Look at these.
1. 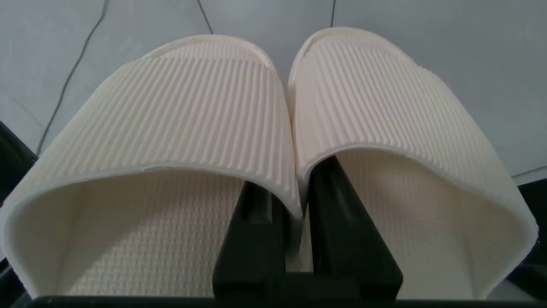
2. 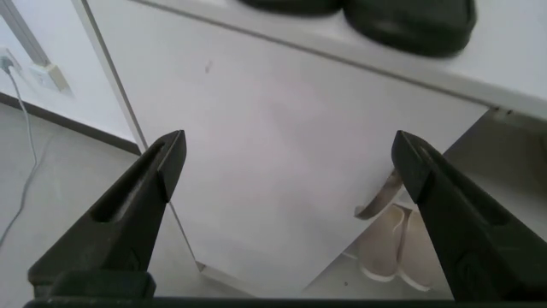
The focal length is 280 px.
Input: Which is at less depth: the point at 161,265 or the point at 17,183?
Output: the point at 161,265
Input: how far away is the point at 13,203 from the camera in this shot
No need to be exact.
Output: 38 in
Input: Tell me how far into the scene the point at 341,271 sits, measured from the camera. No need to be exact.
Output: 30 in
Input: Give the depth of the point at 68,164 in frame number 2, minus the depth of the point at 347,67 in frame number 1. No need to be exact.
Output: 36 in
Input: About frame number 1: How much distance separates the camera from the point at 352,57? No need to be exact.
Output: 5 in
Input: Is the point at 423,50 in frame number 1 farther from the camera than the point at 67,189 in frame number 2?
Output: no
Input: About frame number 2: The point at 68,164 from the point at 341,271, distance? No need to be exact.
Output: 41 in
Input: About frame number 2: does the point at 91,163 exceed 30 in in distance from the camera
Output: yes
